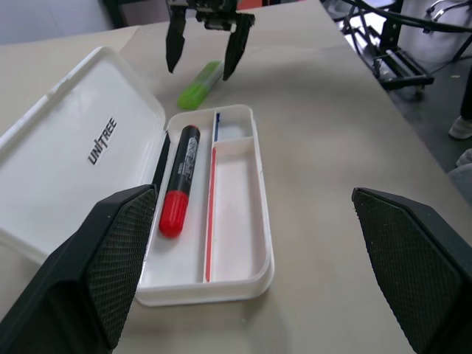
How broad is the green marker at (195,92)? 23 mm
